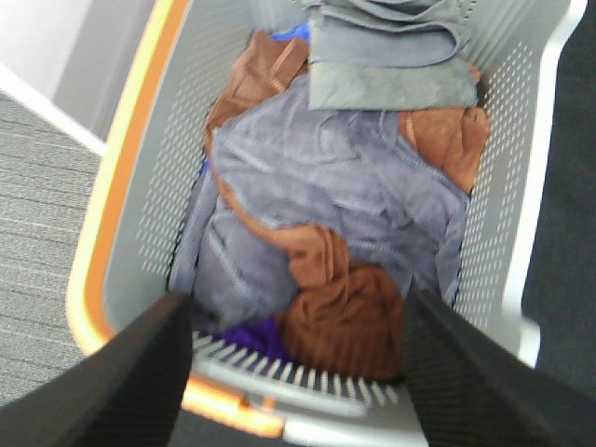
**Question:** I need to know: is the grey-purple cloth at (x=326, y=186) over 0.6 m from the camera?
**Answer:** No

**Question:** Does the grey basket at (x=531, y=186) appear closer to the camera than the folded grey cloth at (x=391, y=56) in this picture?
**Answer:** Yes

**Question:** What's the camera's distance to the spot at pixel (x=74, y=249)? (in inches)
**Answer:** 48

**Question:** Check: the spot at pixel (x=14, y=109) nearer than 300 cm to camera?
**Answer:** Yes

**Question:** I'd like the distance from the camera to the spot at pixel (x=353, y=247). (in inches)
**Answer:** 17

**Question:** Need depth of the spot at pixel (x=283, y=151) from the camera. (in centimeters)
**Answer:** 41

